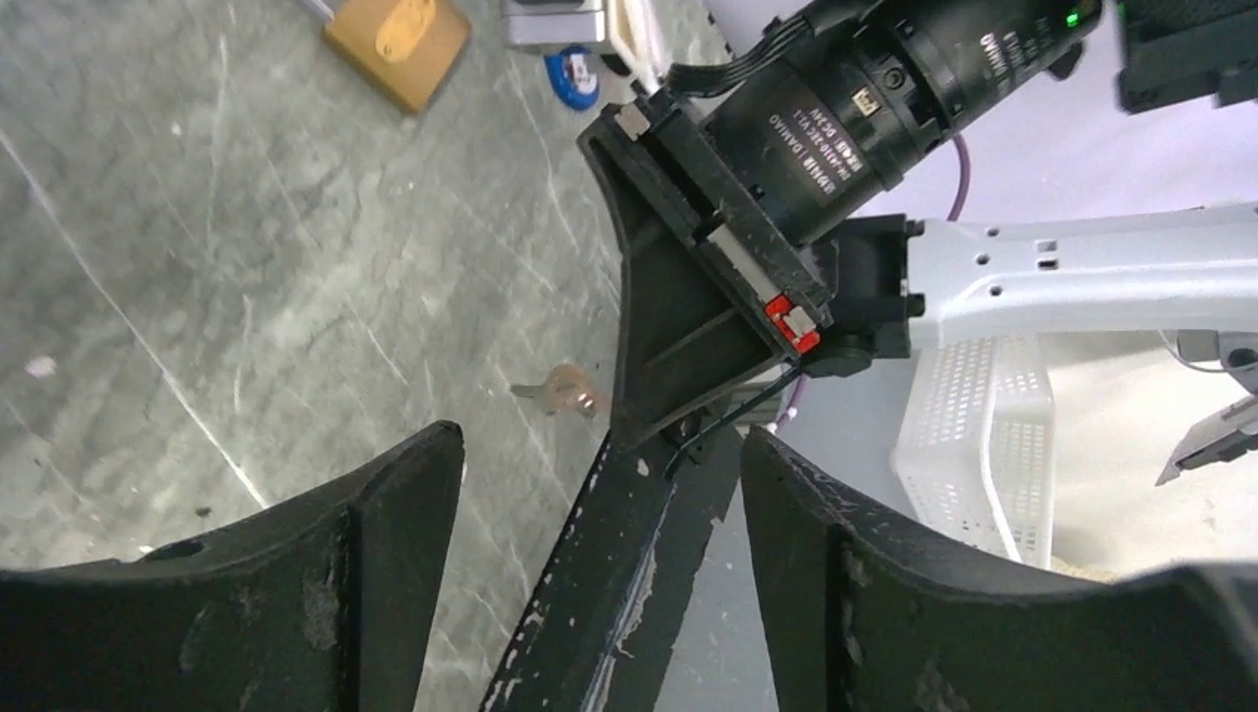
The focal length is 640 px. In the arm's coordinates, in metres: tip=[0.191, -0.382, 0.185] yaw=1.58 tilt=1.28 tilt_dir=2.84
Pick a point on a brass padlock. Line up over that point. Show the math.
Brass padlock: pixel (399, 37)
Going straight down, the gripper lands at: (316, 472)
Offset right in the image ~ 0.001 m
Offset up in the image ~ 0.199 m
Image right, in the arm's axes = (cos(yaw), sin(yaw)) = (cos(1.58), sin(1.58)) = (-0.009, 1.000)
Image up, in the arm's axes = (-sin(yaw), cos(yaw)) = (-1.000, -0.009)
Move = offset right * image right + offset up * image up = 0.001 * (-0.009, 1.000) + 0.199 * (-1.000, -0.009) = (-0.199, -0.001) m
Target = tip + move = (0.191, -0.382) + (-0.199, -0.001) = (-0.008, -0.383) m
Length of the move = sqrt((-0.199)**2 + (-0.001)**2) = 0.199 m
Already lined up (within 0.02 m)? 0.199 >= 0.02, so no
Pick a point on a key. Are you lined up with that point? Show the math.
Key: pixel (565, 392)
Going straight down, the gripper lands at: (316, 472)
Offset right in the image ~ 0.123 m
Offset up in the image ~ 0.052 m
Image right, in the arm's axes = (cos(yaw), sin(yaw)) = (cos(1.58), sin(1.58)) = (-0.009, 1.000)
Image up, in the arm's axes = (-sin(yaw), cos(yaw)) = (-1.000, -0.009)
Move = offset right * image right + offset up * image up = 0.123 * (-0.009, 1.000) + 0.052 * (-1.000, -0.009) = (-0.053, 0.123) m
Target = tip + move = (0.191, -0.382) + (-0.053, 0.123) = (0.138, -0.259) m
Length of the move = sqrt((-0.053)**2 + 0.123**2) = 0.134 m
Lined up (within 0.02 m)? 0.134 >= 0.02, so no
